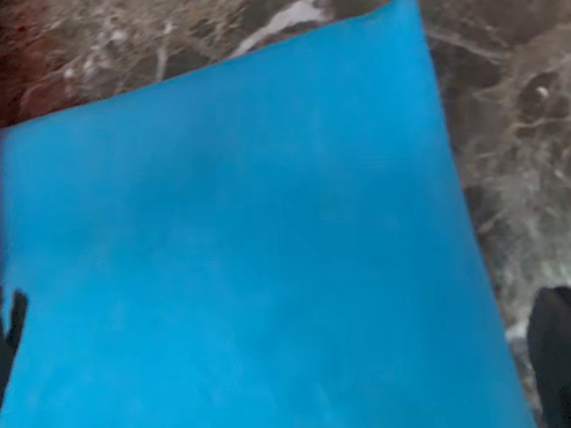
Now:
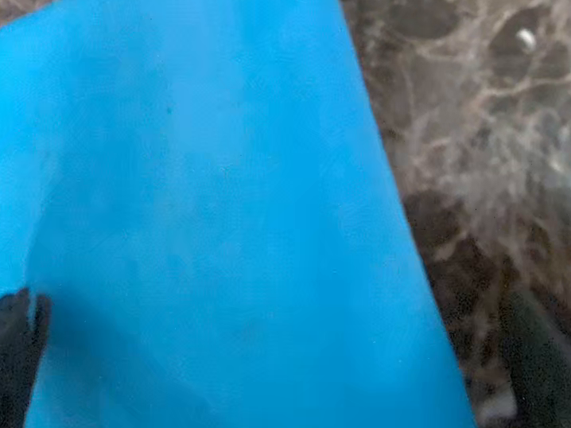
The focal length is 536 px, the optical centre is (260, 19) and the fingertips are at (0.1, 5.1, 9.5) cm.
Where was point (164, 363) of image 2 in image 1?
[304, 314]
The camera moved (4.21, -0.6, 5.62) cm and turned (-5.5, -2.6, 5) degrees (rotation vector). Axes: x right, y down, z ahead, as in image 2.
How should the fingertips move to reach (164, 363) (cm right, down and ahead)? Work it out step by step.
In image 1: (304, 314)
Lens distortion: small
Corrected for the turn = (304, 314) rotated by (5.5, 2.6, -5) degrees = (348, 246)
Disparity in x = 348 - 164 = 184 px
Pixels from centre = 348 - 260 = 88 px
Depth = (focal length × move right - pixels from centre × move ahead) / disparity = (536 × 4.21 - 88 × 5.62) / 184 = (2256.56 - 494.56) / 184 = 1762 / 184 = 9.6 cm
Right of the camera ≈ -1.7 cm
Down from the camera ≈ 5.7 cm
From the fingertips = (right, down, depth) - fingertips = (-1.7, 5.7, 9.6) - (0.1, 5.1, 9.5) = (-1.8, 0.6, 0.1) cm
Between the fingers? yes
